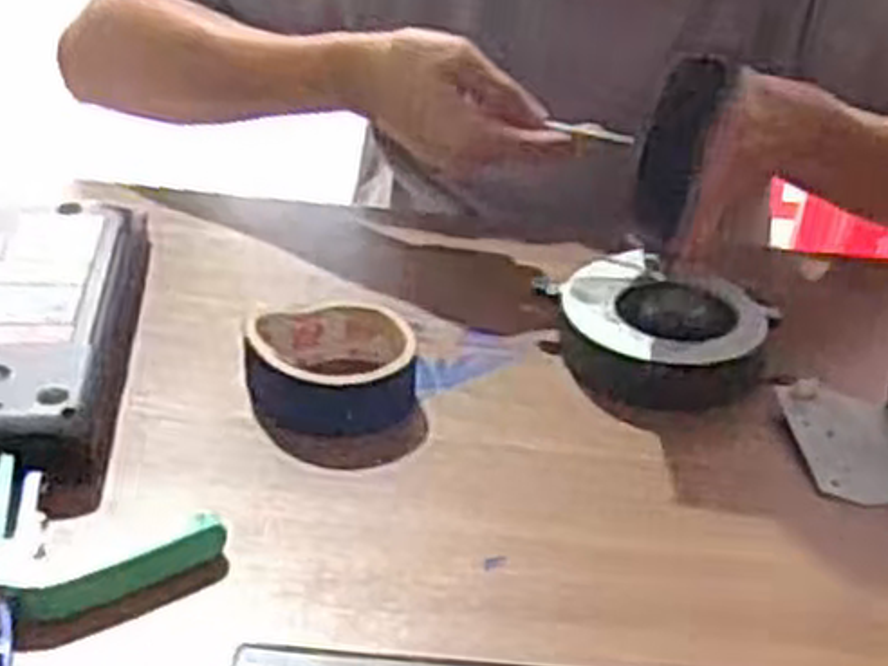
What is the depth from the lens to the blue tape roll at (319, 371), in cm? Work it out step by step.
Edge pixels: (244, 370), (416, 370)
Physical span parallel to the image plane: about 8.8 cm
Apparent span = 416 - 244 = 172 px
Focal length: about 1350 px
Distance from the camera = focal length * physical span / apparent span = 1350 * 8.8 / 172 = 69.1 cm
